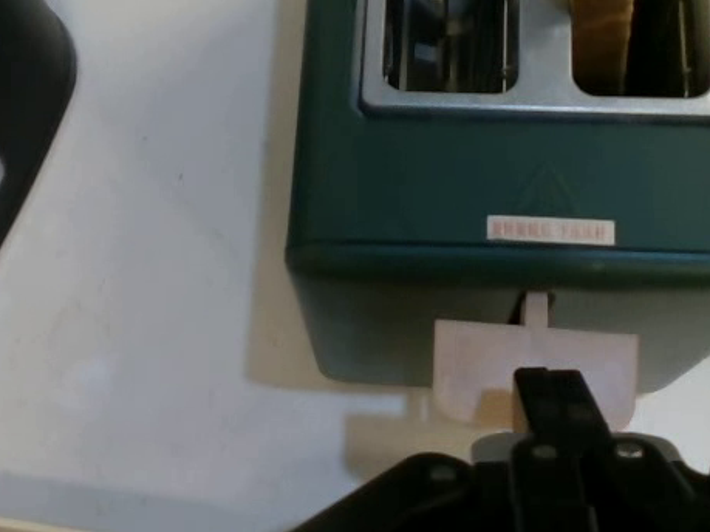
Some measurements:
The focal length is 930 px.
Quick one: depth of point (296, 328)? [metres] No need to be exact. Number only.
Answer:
0.38
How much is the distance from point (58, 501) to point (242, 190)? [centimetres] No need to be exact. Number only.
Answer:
14
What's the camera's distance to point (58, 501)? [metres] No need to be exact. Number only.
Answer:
0.36
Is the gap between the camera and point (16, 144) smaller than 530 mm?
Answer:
yes
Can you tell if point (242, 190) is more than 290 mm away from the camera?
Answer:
yes
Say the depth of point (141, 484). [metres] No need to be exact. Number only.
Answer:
0.37
